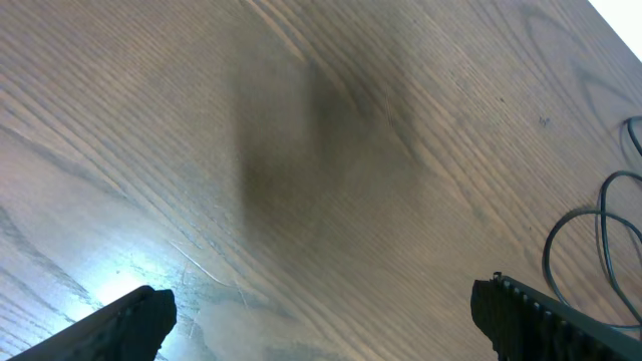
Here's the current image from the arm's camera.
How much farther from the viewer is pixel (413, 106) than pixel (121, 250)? approx. 0.086 metres
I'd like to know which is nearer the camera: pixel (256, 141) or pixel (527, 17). pixel (256, 141)
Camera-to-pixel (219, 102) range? approx. 0.270 metres
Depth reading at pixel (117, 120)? approx. 0.247 metres
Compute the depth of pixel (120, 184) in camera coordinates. approx. 0.243 metres
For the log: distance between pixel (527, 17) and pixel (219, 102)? approx. 0.371 metres
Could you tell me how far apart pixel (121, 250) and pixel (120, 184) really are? approx. 0.049 metres
